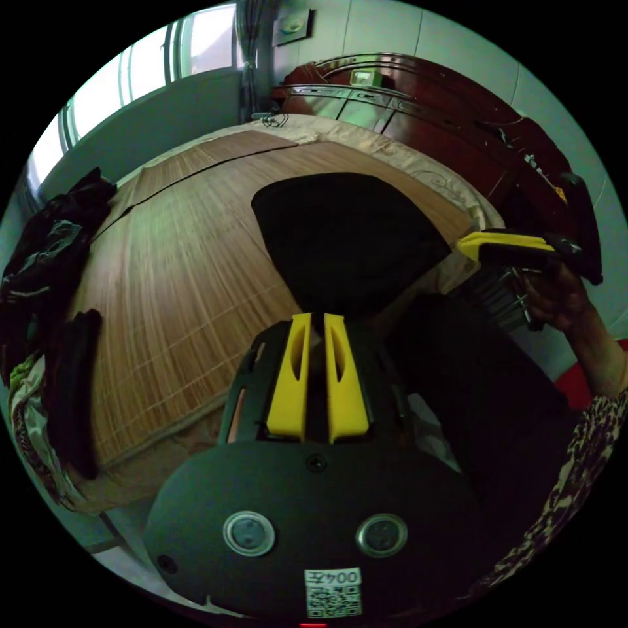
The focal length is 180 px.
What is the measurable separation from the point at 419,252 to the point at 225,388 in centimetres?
38.9

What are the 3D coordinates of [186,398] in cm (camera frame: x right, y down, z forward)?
(-17.5, 10.6, 19.7)

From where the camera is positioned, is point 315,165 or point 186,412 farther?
point 315,165

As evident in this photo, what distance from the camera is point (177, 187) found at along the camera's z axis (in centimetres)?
43.4

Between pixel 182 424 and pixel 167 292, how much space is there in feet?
0.735

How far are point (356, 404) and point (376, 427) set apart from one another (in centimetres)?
1.3

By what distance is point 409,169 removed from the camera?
54.6 cm

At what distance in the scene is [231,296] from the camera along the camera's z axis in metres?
0.269

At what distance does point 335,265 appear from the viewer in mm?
278

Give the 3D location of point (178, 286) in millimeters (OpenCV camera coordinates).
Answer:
(-245, -59, 272)

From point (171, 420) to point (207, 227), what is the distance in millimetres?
380

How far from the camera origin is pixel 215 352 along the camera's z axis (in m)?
0.229

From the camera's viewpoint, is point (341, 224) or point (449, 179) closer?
point (341, 224)

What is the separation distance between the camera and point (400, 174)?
53.3 centimetres

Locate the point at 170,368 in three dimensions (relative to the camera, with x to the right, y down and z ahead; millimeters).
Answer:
(-212, 71, 212)

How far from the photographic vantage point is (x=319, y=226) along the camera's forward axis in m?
0.308

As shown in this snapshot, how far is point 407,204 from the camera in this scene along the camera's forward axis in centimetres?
36.5

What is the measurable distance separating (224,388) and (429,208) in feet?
2.160

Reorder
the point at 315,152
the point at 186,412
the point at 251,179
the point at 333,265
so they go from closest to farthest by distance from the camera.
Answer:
the point at 186,412 < the point at 333,265 < the point at 251,179 < the point at 315,152

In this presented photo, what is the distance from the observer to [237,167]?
19.03 inches

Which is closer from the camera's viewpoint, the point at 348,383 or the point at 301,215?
the point at 348,383

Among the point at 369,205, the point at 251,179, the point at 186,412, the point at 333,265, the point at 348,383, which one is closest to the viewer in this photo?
the point at 348,383
